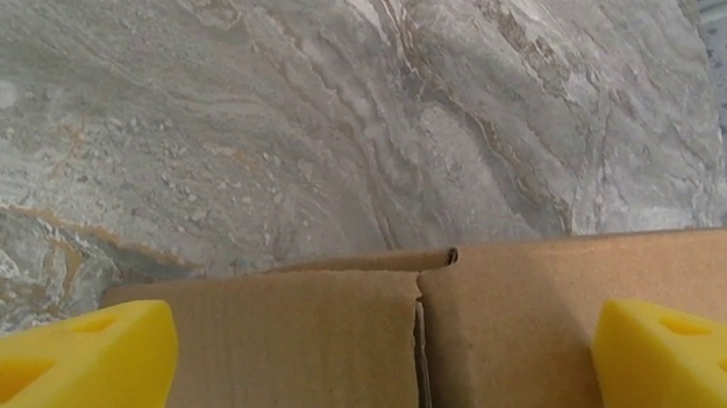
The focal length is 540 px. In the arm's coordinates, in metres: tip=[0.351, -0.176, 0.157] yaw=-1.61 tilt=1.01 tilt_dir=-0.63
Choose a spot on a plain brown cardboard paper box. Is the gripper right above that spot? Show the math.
Plain brown cardboard paper box: at (298, 361)
Where the gripper would land: (384, 330)
Offset right in the picture ≈ -0.008 m
Offset up in the picture ≈ -0.005 m
Picture right, in the arm's axes = (cos(yaw), sin(yaw)) = (cos(-1.61), sin(-1.61)) = (-0.039, -0.999)
Picture up, in the arm's axes = (-sin(yaw), cos(yaw)) = (0.999, -0.039)
Move = offset right × picture right + offset up × picture up = -0.008 × (-0.039, -0.999) + (-0.005) × (0.999, -0.039) = (-0.005, 0.008) m
New position = tip + move = (0.351, -0.176) + (-0.005, 0.008) = (0.346, -0.168) m
Distance to move = √((-0.005)² + 0.008²) = 0.009 m
Lined up (within 0.02 m)? 0.009 < 0.02, so yes
